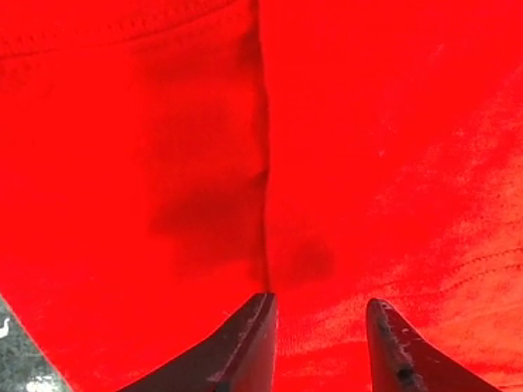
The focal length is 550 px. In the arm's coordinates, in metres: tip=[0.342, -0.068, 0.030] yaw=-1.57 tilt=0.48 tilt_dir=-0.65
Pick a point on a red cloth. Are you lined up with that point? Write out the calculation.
Red cloth: pixel (509, 124)
Going straight down, the gripper lands at: (306, 285)
Error right in the image ≈ 0.059 m
Error up in the image ≈ 0.044 m
Image right, in the arm's axes = (cos(yaw), sin(yaw)) = (cos(-1.57), sin(-1.57)) = (0.001, -1.000)
Image up, in the arm's axes = (-sin(yaw), cos(yaw)) = (1.000, 0.001)
Move = error right × image right + error up × image up = 0.059 × (0.001, -1.000) + 0.044 × (1.000, 0.001) = (0.044, -0.059) m
Target = tip + move = (0.342, -0.068) + (0.044, -0.059) = (0.386, -0.127) m
Length of the move = √(0.044² + (-0.059)²) = 0.074 m
Lined up (within 0.02 m)? 0.074 ≥ 0.02, so no
